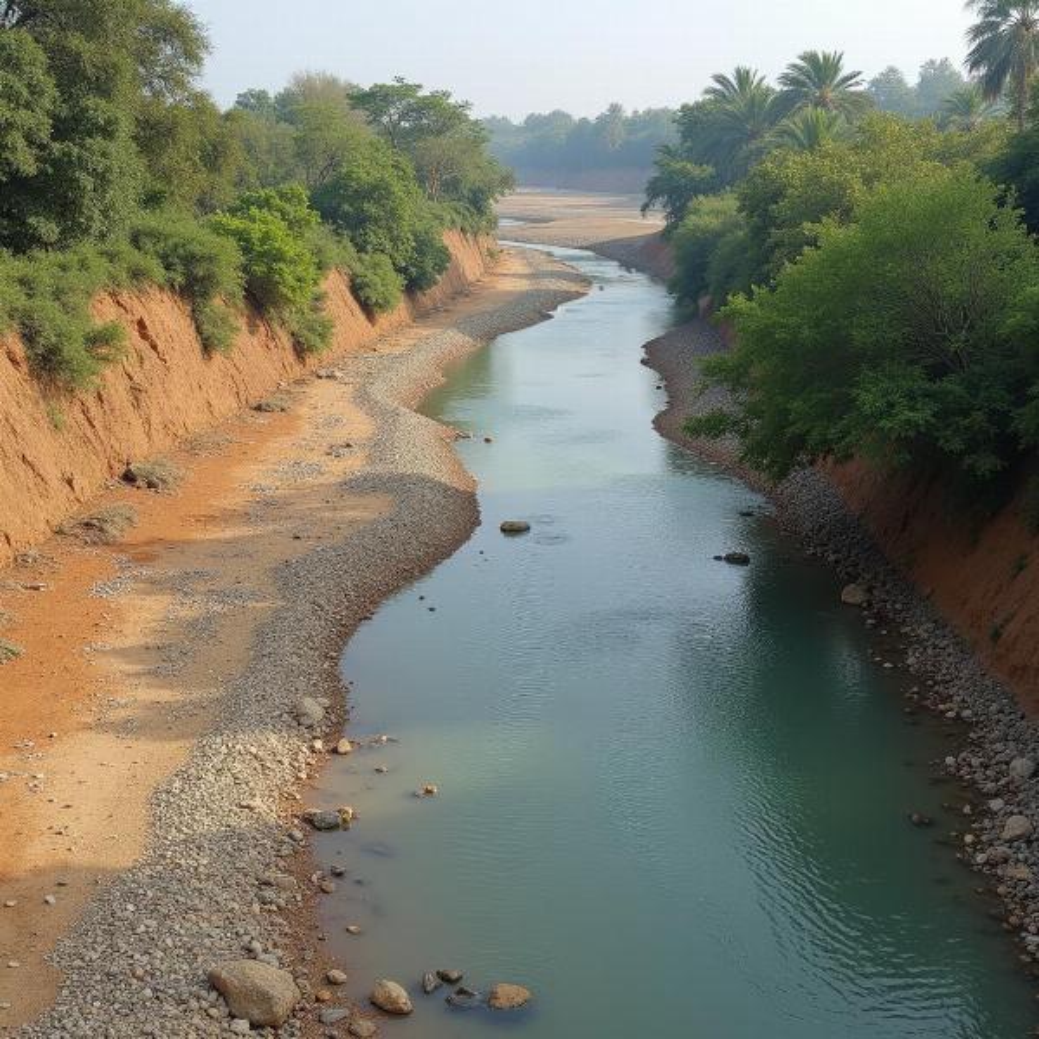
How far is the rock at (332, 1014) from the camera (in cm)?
1311.3
